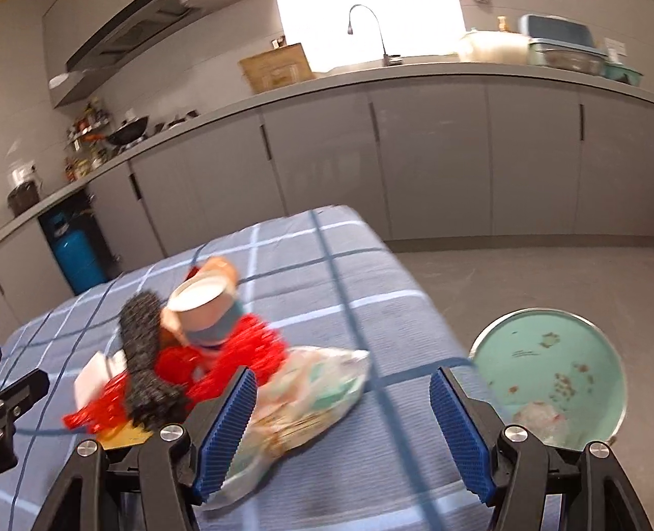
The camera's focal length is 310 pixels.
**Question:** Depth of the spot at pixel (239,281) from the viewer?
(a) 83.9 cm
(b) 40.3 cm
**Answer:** (b)

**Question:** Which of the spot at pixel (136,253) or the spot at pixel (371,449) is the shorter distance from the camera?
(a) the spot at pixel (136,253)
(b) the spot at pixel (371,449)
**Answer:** (b)

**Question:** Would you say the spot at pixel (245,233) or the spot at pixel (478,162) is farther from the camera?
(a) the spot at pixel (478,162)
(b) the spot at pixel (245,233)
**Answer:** (a)

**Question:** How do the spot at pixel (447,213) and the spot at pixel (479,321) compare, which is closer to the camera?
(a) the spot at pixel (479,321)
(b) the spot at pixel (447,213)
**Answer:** (a)

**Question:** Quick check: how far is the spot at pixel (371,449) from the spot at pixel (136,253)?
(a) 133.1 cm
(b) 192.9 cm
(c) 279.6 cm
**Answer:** (b)

